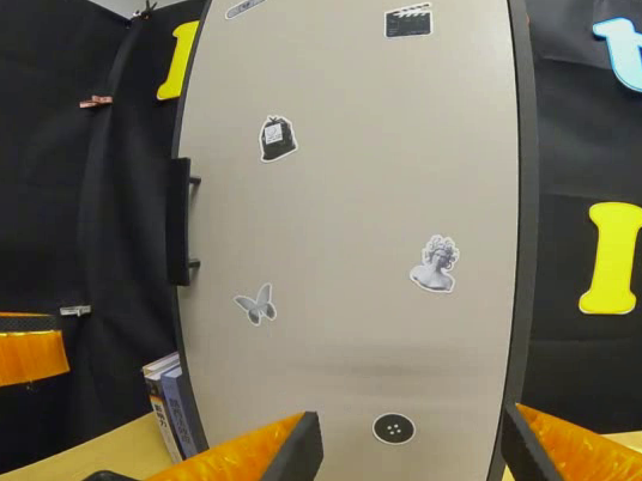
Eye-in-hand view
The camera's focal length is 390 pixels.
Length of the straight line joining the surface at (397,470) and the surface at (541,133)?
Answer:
About 812 mm.
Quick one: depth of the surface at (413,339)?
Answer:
About 290 mm.
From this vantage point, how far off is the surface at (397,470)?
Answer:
About 307 mm.
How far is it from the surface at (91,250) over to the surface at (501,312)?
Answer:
About 1087 mm.
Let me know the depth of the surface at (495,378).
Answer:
About 261 mm.
